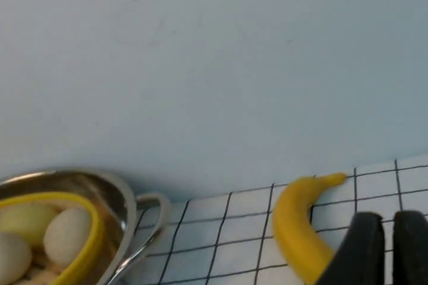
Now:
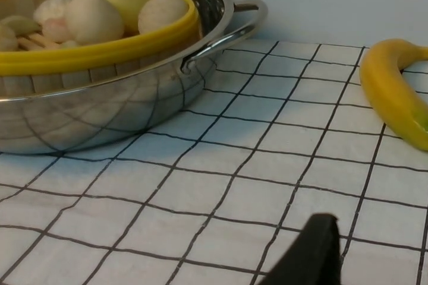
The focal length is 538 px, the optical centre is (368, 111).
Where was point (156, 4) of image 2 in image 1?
[59, 226]
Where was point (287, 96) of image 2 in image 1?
[207, 273]
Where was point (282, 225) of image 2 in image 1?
out of view
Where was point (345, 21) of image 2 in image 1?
[248, 168]
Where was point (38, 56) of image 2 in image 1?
out of view
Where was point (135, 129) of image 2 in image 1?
out of view
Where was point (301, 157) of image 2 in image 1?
out of view
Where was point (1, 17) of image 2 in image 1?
out of view
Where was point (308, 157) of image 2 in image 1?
out of view
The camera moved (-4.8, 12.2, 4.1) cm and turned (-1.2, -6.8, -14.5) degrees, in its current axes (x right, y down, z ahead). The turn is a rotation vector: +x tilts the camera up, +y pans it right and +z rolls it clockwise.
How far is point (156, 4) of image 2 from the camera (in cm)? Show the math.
Same point in image 1: (59, 226)
Lens distortion: small
Corrected for the turn = (59, 226) rotated by (1.2, 6.8, 14.5) degrees = (123, 140)
Disparity in y = 140 - 4 = 136 px
Pixels from centre = 140 - 111 = 29 px
Depth = (focal length * move down - pixels from centre * move ahead) / disparity = (538 * 12.2 - 29 * 4.1) / 136 = (6563.6 - 118.9) / 136 = 6444.7 / 136 = 47.4 cm
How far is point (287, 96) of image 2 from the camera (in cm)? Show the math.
Same point in image 1: (207, 273)
Lens distortion: small
Corrected for the turn = (207, 273) rotated by (1.2, 6.8, 14.5) degrees = (242, 220)
Disparity in y = 220 - 96 = 124 px
Pixels from centre = 220 - 111 = 109 px
Depth = (focal length * move down - pixels from centre * move ahead) / disparity = (538 * 12.2 - 109 * 4.1) / 124 = (6563.6 - 446.9) / 124 = 6116.7 / 124 = 49.3 cm
